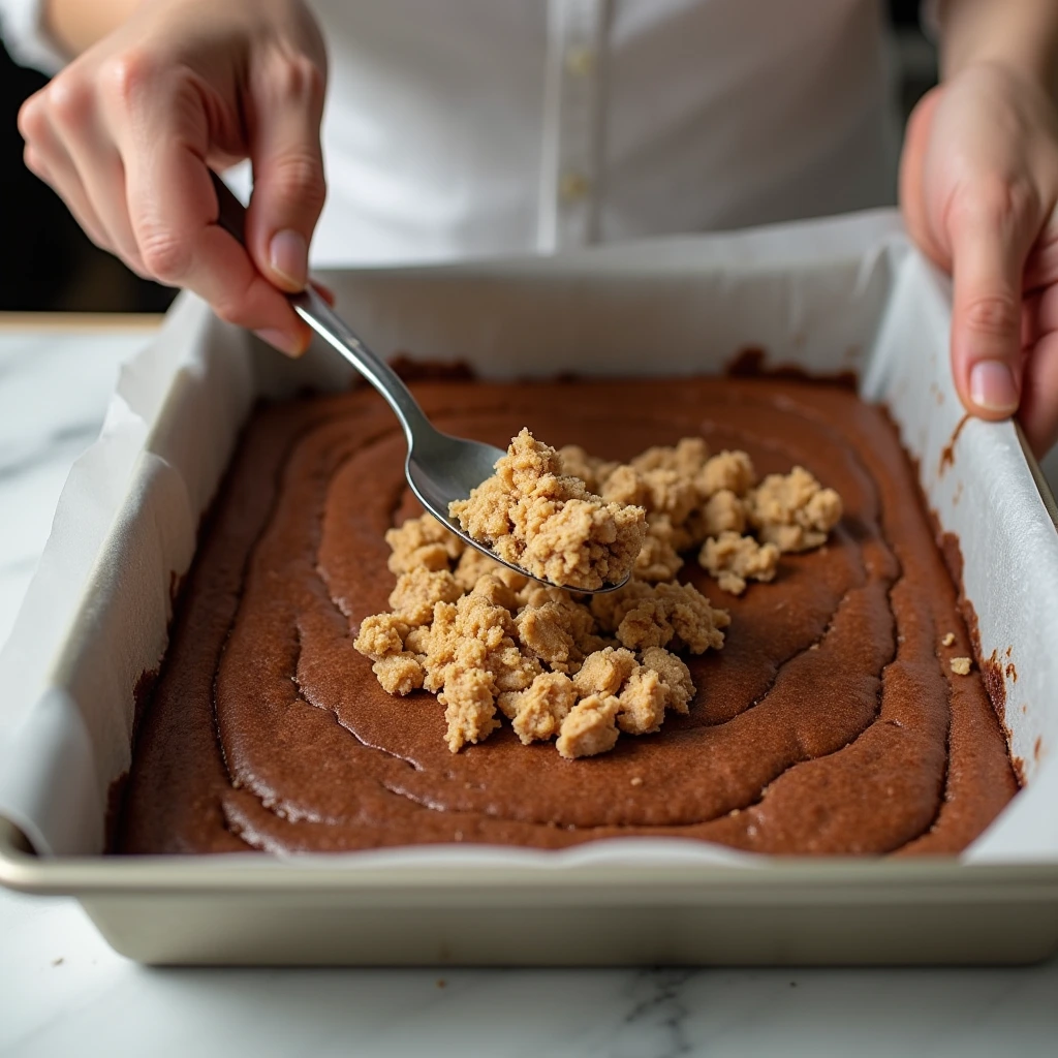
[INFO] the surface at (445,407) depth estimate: 0.557 meters
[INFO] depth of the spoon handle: 0.484 meters
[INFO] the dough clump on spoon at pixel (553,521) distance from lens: 0.424 meters
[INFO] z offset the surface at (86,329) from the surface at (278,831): 0.222 meters
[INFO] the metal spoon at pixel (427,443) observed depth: 0.484 meters
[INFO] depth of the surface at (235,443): 0.543 meters
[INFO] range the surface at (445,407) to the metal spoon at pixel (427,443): 0.075 meters
